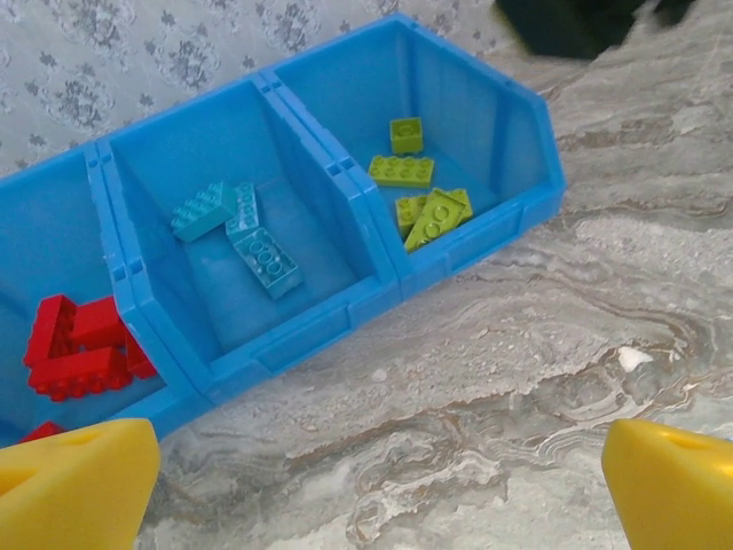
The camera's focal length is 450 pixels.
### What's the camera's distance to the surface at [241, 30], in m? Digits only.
0.464

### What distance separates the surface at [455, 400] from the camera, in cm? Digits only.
31.6

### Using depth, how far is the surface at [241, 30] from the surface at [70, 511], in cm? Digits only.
50.0

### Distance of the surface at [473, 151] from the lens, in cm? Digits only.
41.7

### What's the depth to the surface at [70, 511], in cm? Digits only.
6.9

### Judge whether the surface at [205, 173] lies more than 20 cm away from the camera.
yes

